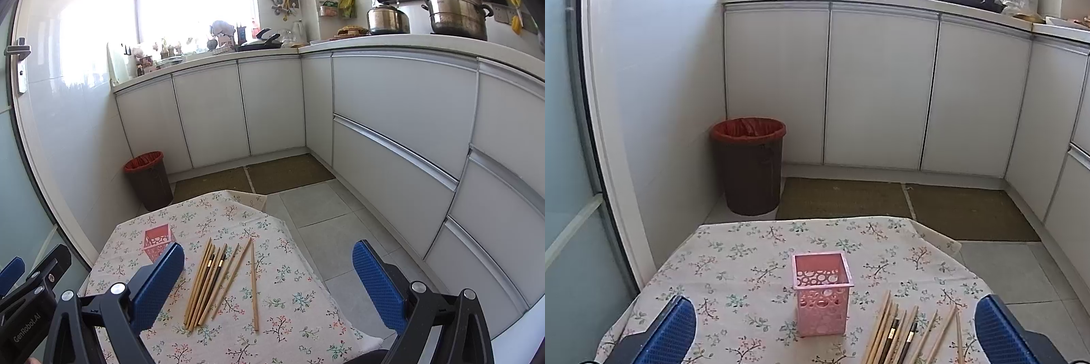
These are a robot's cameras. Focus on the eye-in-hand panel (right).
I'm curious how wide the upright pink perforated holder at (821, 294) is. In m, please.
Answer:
roughly 0.068 metres
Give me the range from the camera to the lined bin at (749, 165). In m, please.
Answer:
roughly 1.107 metres
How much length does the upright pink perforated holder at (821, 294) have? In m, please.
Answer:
roughly 0.119 metres
